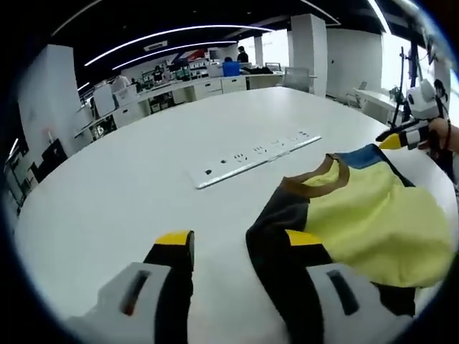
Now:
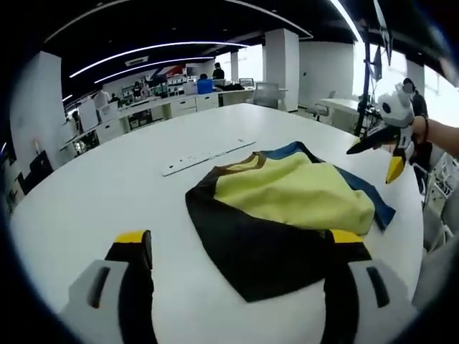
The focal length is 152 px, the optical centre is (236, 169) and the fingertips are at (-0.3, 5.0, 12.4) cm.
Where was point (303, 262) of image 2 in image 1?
out of view
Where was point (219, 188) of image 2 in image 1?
[310, 227]
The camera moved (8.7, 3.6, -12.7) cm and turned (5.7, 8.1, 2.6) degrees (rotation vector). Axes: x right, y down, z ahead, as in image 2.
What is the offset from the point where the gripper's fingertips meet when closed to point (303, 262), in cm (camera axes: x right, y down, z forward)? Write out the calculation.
Same point in image 1: out of view, so can't triangulate
Depth ≈ 14.8 cm
Right of the camera ≈ 8.3 cm
Down from the camera ≈ 11.5 cm
Offset = (right, down, depth) - fingertips = (8.3, 11.5, 14.8) - (-0.3, 5.0, 12.4) = (8.6, 6.5, 2.4) cm
Would the fingertips close on that exact spot? no
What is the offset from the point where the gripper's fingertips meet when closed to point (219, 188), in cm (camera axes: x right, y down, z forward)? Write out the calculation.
Same point in image 1: (310, 227)
Lens distortion: too large to triangulate
Depth ≈ 26.3 cm
Right of the camera = (x - centre x) × depth / focal length = (219 - 236) × 26.3 / 152 = -2.9 cm
Down from the camera = (y - centre y) × depth / focal length = (188 - 169) × 26.3 / 152 = 3.3 cm
Offset = (right, down, depth) - fingertips = (-2.9, 3.3, 26.3) - (-0.3, 5.0, 12.4) = (-2.6, -1.7, 13.9) cm
Would the fingertips close on that exact spot? no
